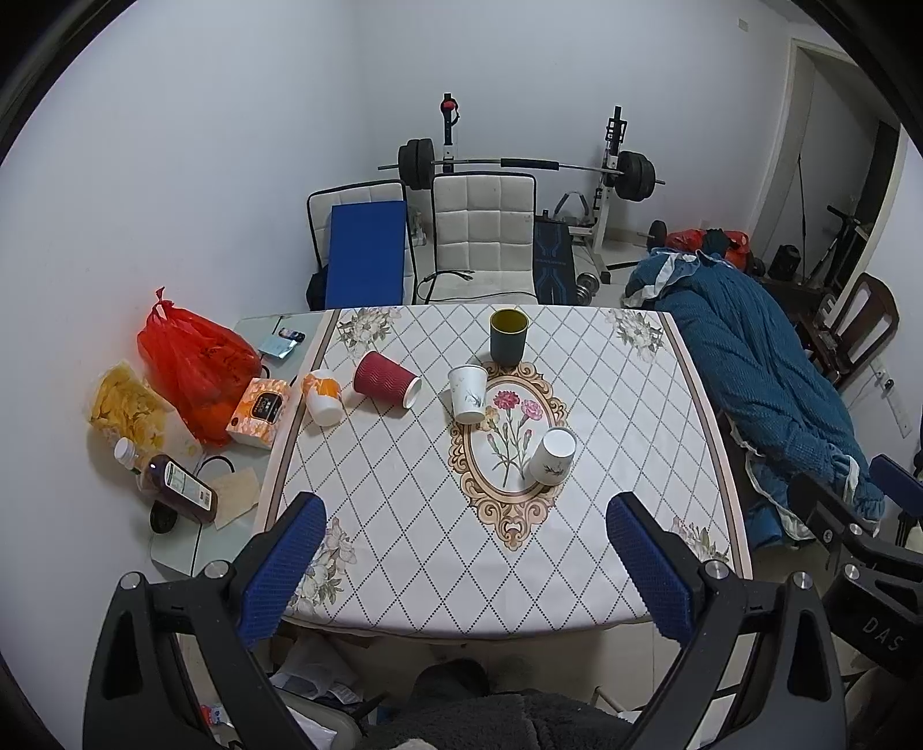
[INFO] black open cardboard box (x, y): not found
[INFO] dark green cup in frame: yes
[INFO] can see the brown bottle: yes
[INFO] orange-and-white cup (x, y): <322, 398>
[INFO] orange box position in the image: <260, 413>
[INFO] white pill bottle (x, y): not in this picture
